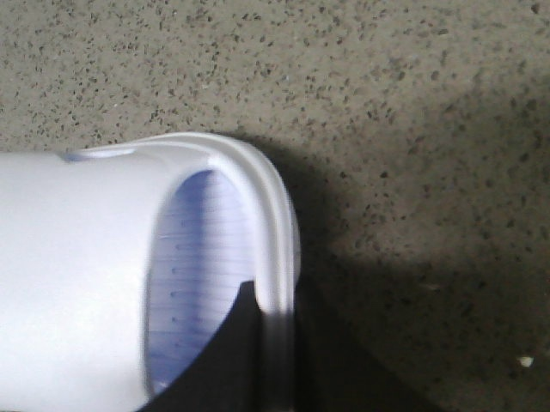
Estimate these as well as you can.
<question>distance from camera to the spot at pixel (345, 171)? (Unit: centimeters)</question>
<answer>14.7 centimeters</answer>
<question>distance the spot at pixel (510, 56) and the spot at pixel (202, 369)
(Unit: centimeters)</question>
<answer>12.6 centimeters</answer>
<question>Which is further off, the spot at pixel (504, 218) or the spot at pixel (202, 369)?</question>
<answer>The spot at pixel (504, 218)</answer>
